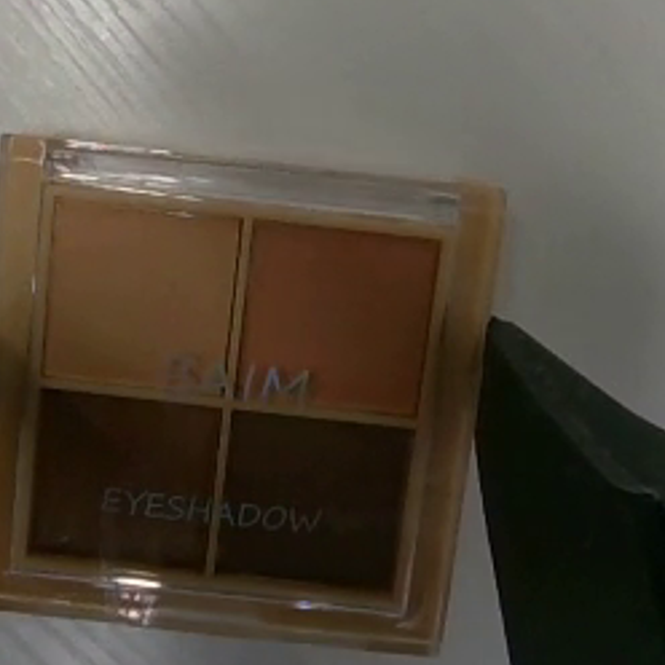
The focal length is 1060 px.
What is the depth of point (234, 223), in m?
0.132
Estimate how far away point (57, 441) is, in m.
0.134
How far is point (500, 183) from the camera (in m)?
0.154
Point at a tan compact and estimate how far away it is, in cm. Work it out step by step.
Pixel: (231, 360)
Edges: (203, 628), (254, 164)
Size in pixels = sqrt((254 - 203)^2 + (628 - 164)^2) = 467 px
Real size: about 6.1 cm
Depth = focal length * real size / size in pixels = 1060 * 6.1 / 467 = 13.8 cm
